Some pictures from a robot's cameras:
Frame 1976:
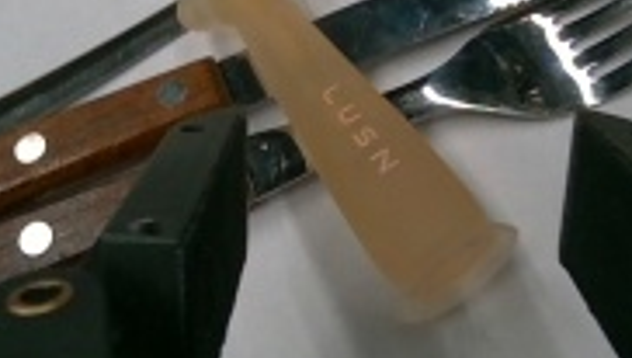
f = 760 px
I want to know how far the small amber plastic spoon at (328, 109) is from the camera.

Estimated at 0.121 metres.

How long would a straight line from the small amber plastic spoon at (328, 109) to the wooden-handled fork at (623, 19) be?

Around 0.061 metres, point to point.

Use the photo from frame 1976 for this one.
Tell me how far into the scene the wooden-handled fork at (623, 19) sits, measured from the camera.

Estimated at 0.138 metres.

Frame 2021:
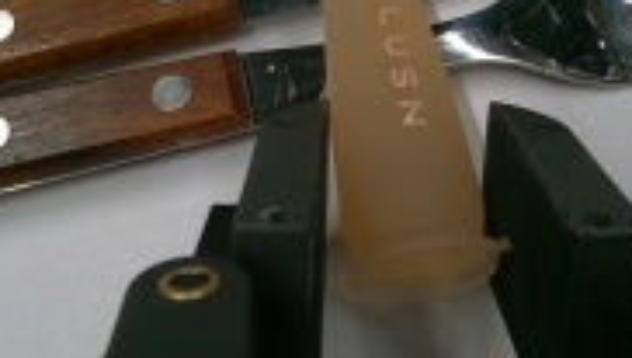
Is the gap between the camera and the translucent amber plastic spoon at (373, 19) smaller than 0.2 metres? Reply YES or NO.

YES.

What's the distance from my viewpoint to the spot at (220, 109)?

The camera is 0.107 metres from the spot at (220, 109).

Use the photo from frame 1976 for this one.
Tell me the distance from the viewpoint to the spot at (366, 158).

It's 0.114 metres away.

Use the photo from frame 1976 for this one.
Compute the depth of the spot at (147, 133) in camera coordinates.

0.135 metres.

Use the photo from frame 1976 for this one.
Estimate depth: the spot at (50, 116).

0.138 metres or so.

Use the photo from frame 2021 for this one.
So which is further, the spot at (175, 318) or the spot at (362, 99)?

The spot at (362, 99).

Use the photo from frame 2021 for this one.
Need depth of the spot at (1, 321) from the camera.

I'd estimate 0.109 metres.

